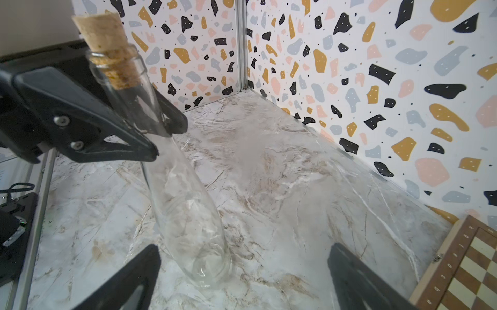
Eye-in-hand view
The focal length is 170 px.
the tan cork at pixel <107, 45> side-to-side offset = left 7.8 cm
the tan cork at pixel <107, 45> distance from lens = 9.7 cm
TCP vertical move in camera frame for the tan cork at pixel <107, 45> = up
